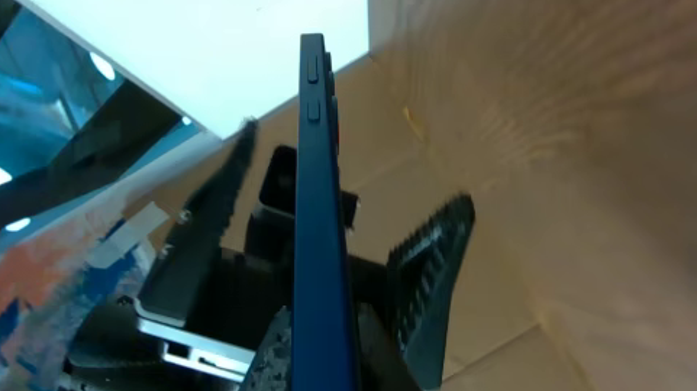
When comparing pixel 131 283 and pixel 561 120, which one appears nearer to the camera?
pixel 561 120

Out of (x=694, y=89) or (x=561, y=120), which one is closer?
(x=694, y=89)

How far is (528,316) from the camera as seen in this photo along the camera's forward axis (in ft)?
2.91

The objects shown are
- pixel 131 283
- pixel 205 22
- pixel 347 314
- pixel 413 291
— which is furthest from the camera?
pixel 131 283

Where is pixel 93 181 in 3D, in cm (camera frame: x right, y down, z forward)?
(-50.2, -2.7, 88.5)

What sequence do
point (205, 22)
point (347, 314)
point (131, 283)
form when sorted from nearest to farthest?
1. point (347, 314)
2. point (205, 22)
3. point (131, 283)

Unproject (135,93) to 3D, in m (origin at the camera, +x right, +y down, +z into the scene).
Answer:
(-0.379, -0.181, 0.798)

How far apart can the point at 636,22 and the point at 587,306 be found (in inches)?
17.78

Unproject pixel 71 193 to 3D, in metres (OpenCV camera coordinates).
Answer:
(-0.540, -0.004, 0.874)

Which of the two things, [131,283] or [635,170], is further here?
[131,283]

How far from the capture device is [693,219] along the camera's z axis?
0.34 meters

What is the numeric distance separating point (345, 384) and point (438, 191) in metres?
0.87

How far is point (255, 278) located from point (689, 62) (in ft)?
0.84

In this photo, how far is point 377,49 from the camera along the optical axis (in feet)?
2.83

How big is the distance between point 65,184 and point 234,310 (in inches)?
33.03

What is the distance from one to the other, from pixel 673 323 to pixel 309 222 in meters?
0.49

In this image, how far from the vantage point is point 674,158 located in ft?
1.05

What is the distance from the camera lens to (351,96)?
94.1cm

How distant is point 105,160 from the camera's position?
87.7cm

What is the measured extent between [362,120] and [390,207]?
0.18 meters

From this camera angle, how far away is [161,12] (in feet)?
1.71

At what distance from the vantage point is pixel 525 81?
17.26 inches

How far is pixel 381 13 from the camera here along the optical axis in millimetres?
713
